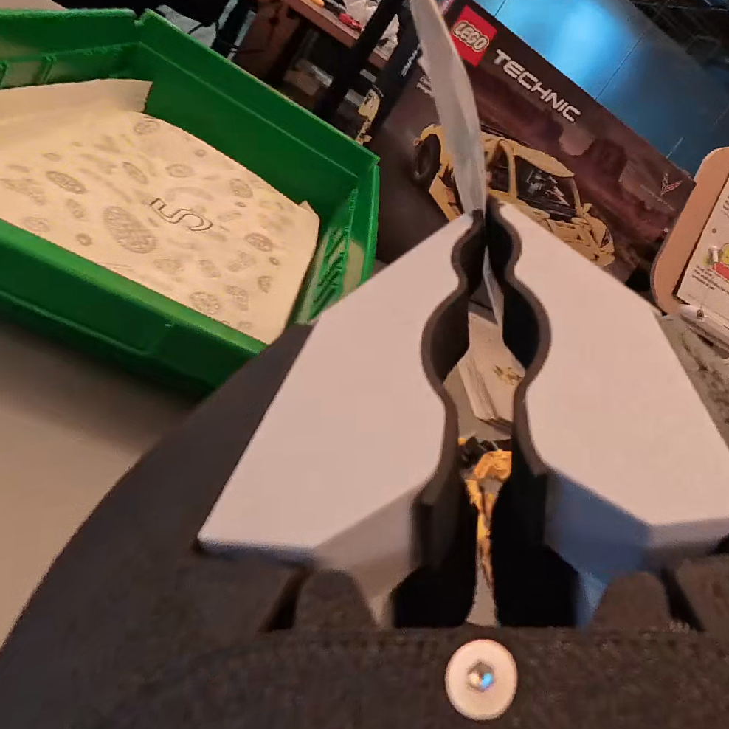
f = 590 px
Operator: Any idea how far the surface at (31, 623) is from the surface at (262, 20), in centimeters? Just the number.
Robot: 232.3
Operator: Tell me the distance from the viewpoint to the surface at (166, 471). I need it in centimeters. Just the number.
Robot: 8.2
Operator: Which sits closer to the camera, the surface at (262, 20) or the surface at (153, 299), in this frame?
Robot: surface at (153, 299)
